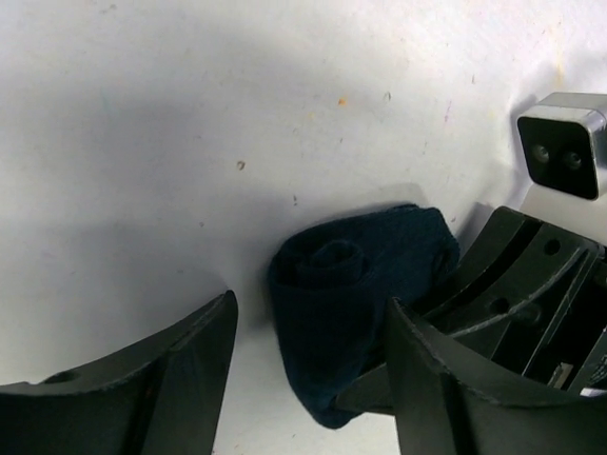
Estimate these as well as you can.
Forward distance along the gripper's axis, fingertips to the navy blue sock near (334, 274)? 7 mm
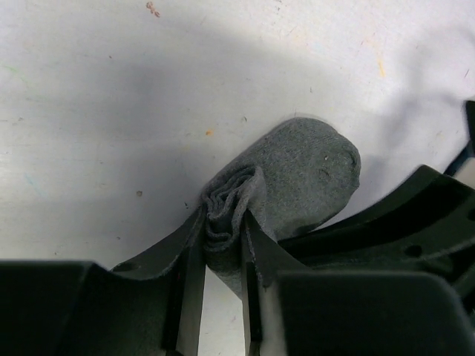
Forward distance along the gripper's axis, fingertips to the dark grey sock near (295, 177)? 32 mm
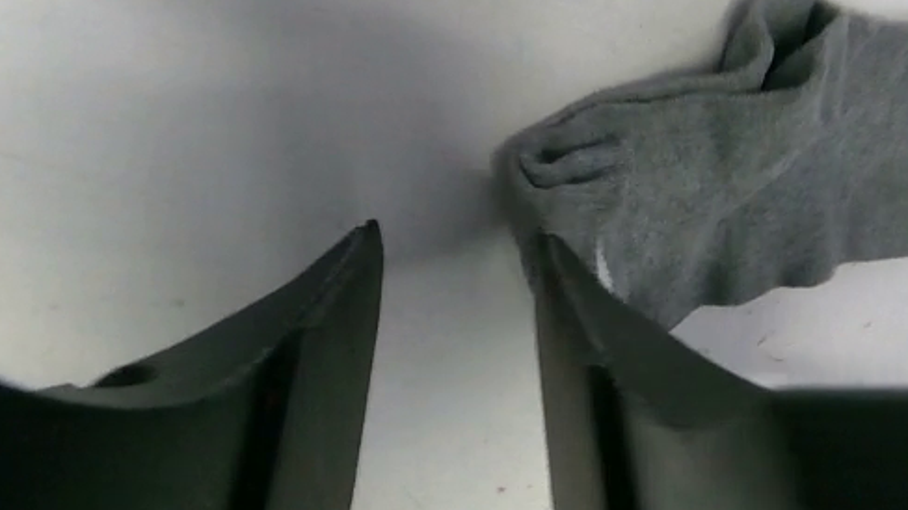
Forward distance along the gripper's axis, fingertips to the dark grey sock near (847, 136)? 64 mm
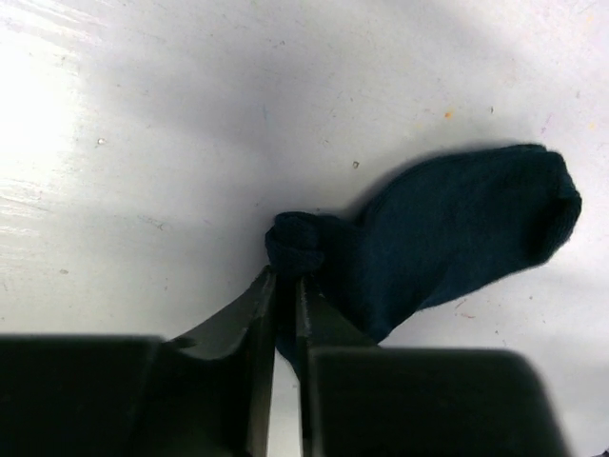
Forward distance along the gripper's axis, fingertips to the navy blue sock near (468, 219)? 34 mm
